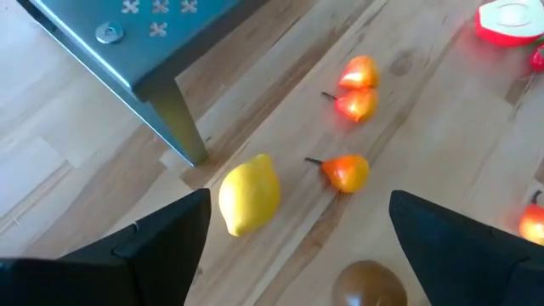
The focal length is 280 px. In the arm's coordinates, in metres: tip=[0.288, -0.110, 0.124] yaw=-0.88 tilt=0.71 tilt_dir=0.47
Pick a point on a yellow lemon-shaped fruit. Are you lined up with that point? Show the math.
Yellow lemon-shaped fruit: at (250, 186)
Spot straight below the gripper: (264, 225)
Offset right in the picture ≈ -0.012 m
Offset up in the picture ≈ 0.024 m
Picture right, in the arm's axes = (cos(yaw), sin(yaw)) = (cos(-0.88), sin(-0.88)) = (0.637, -0.771)
Picture up, in the arm's axes = (-sin(yaw), cos(yaw)) = (0.771, 0.637)
Move = offset right · picture right + offset up · picture up = -0.012 · (0.637, -0.771) + 0.024 · (0.771, 0.637) = (0.011, 0.025) m
New position = tip + move = (0.288, -0.110) + (0.011, 0.025) = (0.299, -0.085) m
Distance to move = √(0.011² + 0.025²) = 0.027 m
Lined up (within 0.02 m)? 0.027 ≥ 0.02, so no
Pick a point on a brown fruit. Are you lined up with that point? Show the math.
Brown fruit: at (369, 286)
Spot straight below the gripper: (264, 225)
Offset right in the picture ≈ 0.071 m
Offset up in the picture ≈ -0.041 m
Picture right, in the arm's axes = (cos(yaw), sin(yaw)) = (cos(-0.88), sin(-0.88)) = (0.637, -0.771)
Picture up, in the arm's axes = (-sin(yaw), cos(yaw)) = (0.771, 0.637)
Move = offset right · picture right + offset up · picture up = 0.071 · (0.637, -0.771) + (-0.041) · (0.771, 0.637) = (0.014, -0.081) m
New position = tip + move = (0.288, -0.110) + (0.014, -0.081) = (0.302, -0.191) m
Distance to move = √(0.014² + (-0.081)²) = 0.082 m
Lined up (within 0.02 m)? 0.082 ≥ 0.02, so no
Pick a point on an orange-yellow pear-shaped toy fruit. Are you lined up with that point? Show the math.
Orange-yellow pear-shaped toy fruit: at (346, 169)
Spot straight below the gripper: (264, 225)
Offset right in the picture ≈ 0.061 m
Offset up in the picture ≈ 0.041 m
Picture right, in the arm's axes = (cos(yaw), sin(yaw)) = (cos(-0.88), sin(-0.88)) = (0.637, -0.771)
Picture up, in the arm's axes = (-sin(yaw), cos(yaw)) = (0.771, 0.637)
Move = offset right · picture right + offset up · picture up = 0.061 · (0.637, -0.771) + 0.041 · (0.771, 0.637) = (0.070, -0.021) m
New position = tip + move = (0.288, -0.110) + (0.070, -0.021) = (0.358, -0.131) m
Distance to move = √(0.070² + (-0.021)²) = 0.073 m
Lined up (within 0.02 m)? 0.073 ≥ 0.02, so no
